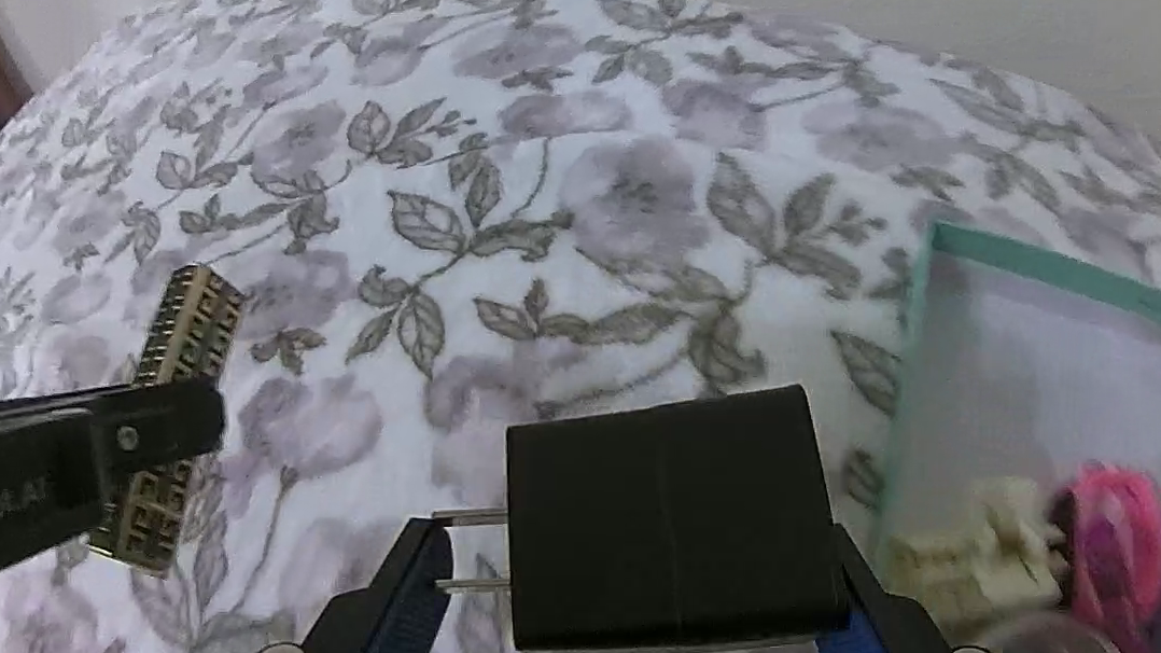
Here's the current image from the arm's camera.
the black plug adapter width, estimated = 4.9 cm
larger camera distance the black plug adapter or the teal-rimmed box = The teal-rimmed box
